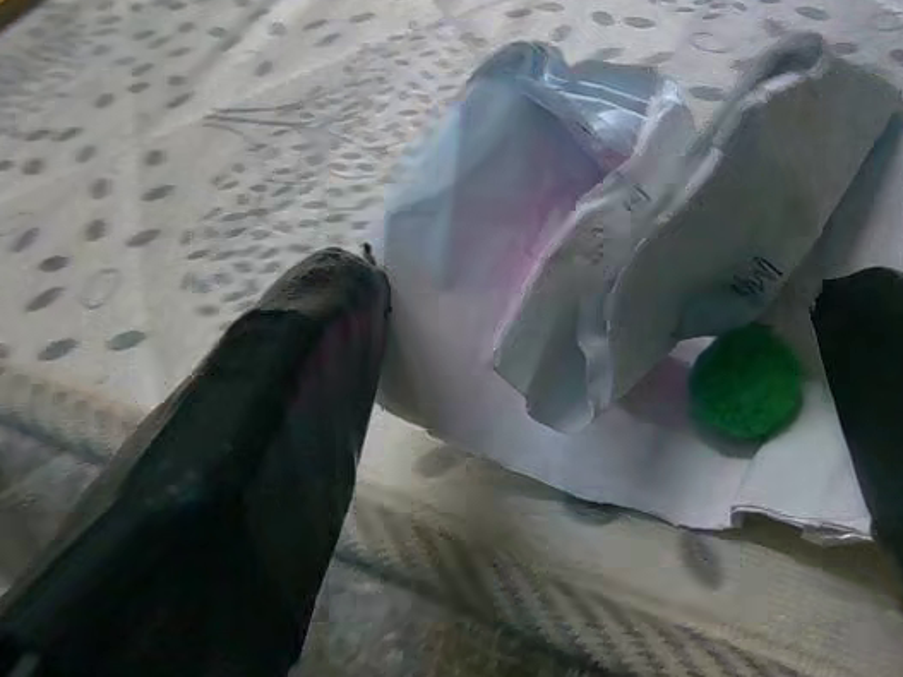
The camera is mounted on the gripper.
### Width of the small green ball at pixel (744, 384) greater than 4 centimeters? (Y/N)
N

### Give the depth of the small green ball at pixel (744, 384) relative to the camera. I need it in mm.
Somewhere near 99 millimeters.

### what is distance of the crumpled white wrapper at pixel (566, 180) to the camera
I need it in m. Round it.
Estimated at 0.11 meters.

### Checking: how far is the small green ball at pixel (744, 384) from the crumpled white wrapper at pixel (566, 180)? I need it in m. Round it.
They're about 0.04 meters apart.

